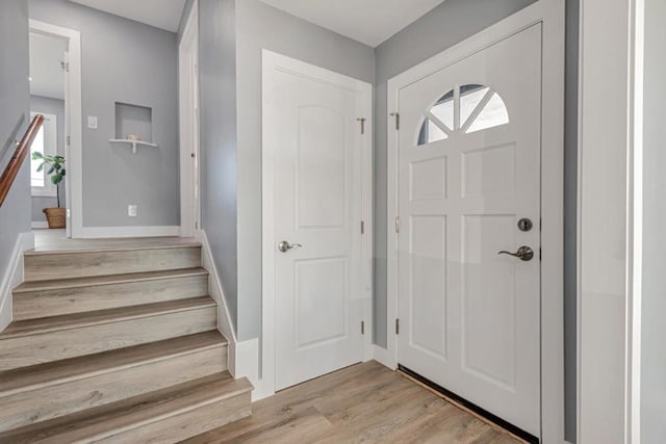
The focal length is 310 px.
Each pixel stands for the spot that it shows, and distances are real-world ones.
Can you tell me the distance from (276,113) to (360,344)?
175 centimetres

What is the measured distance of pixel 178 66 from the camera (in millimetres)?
3594

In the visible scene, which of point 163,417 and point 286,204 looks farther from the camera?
point 286,204

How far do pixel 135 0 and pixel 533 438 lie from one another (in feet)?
14.9

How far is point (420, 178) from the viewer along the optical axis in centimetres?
205

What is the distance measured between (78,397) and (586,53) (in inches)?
102

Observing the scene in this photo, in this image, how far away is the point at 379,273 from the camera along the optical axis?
2.39 m

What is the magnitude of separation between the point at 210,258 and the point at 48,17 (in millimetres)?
2950

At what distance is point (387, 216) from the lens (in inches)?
90.5

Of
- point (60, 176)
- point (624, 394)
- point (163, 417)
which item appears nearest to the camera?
point (624, 394)

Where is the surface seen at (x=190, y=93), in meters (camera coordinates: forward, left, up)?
(3.41, 1.55, 1.41)

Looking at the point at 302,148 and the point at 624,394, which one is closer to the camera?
the point at 624,394

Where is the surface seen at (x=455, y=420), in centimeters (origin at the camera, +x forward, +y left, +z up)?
(168, -66, -107)

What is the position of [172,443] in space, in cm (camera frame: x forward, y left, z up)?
(151, 78, -107)

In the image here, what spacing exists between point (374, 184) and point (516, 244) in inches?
43.9

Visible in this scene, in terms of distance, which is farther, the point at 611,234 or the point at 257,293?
the point at 257,293

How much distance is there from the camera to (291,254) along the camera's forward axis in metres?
2.05

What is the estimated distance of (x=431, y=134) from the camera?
6.57 ft

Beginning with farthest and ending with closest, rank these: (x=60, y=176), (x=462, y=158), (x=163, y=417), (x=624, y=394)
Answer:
1. (x=60, y=176)
2. (x=462, y=158)
3. (x=163, y=417)
4. (x=624, y=394)

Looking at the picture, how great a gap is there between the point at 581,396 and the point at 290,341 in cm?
149

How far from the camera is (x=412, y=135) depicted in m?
2.10

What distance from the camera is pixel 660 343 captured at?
1.05m

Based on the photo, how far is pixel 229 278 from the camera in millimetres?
1956
